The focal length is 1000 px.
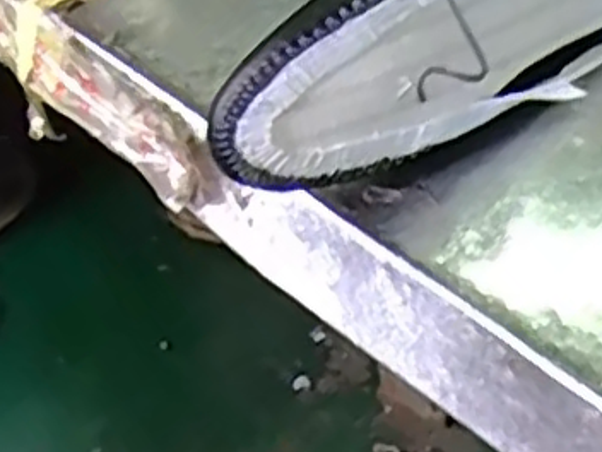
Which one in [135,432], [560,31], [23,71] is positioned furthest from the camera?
[135,432]

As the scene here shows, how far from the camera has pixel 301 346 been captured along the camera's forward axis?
1.284 m

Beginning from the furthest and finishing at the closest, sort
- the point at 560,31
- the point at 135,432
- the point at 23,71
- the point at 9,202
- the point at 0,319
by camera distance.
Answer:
1. the point at 9,202
2. the point at 0,319
3. the point at 135,432
4. the point at 23,71
5. the point at 560,31

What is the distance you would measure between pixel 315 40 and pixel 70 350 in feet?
3.255

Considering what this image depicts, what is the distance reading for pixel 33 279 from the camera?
4.607 feet

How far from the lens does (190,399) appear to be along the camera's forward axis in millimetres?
1267

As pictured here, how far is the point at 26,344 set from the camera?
1352 millimetres

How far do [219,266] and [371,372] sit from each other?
267 millimetres

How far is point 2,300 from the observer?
139.4 centimetres

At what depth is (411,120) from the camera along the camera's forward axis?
0.455 meters

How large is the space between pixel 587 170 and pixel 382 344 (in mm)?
125

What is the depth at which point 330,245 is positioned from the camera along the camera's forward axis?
46.9 cm

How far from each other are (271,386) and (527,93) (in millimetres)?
840

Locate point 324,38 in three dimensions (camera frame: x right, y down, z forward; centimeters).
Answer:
(1.0, -8.0, 42.3)

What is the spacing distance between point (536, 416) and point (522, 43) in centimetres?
17.9

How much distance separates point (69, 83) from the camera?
2.058 ft

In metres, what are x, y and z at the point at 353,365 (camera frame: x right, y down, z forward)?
(0.066, 0.175, 1.261)

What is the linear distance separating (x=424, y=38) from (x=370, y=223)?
0.090 metres

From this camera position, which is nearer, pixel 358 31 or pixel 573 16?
pixel 358 31

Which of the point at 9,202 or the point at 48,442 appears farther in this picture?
the point at 9,202

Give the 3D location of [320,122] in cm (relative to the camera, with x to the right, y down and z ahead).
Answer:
(0.9, -4.6, 43.9)

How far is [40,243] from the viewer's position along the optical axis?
1435mm
